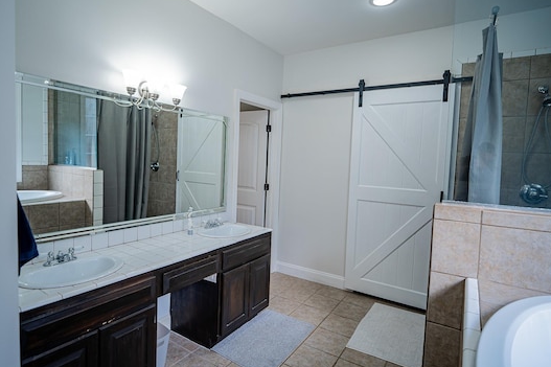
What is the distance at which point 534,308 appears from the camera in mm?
1212

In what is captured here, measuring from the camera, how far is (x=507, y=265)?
4.66 ft

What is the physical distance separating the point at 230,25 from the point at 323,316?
113 inches

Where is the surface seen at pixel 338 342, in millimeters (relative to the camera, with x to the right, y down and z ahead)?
(495, 1261, 2436)

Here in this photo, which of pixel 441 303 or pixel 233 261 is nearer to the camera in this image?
pixel 441 303

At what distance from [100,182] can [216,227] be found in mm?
1040

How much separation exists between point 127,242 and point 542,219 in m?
2.33

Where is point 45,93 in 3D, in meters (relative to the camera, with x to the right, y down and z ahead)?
(-1.28, -0.50, 1.62)

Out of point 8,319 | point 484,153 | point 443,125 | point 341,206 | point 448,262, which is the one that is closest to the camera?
point 8,319

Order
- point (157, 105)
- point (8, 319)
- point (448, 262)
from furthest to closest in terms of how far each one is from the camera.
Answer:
point (157, 105) > point (448, 262) > point (8, 319)

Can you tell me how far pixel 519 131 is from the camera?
6.77 feet

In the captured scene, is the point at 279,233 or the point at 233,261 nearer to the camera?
the point at 233,261

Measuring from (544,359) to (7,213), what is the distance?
1987mm

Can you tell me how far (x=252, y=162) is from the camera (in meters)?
3.84

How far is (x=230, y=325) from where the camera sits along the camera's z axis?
2344mm

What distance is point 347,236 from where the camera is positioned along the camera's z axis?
3.32 m

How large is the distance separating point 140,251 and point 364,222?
225 centimetres

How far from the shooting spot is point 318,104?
3.48 meters

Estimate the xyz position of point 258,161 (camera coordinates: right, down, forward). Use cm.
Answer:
(-22, -28, 379)

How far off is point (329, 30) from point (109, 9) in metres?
1.95

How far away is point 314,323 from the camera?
270 centimetres

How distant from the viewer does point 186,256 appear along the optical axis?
74.2 inches

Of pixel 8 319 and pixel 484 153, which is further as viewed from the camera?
pixel 484 153
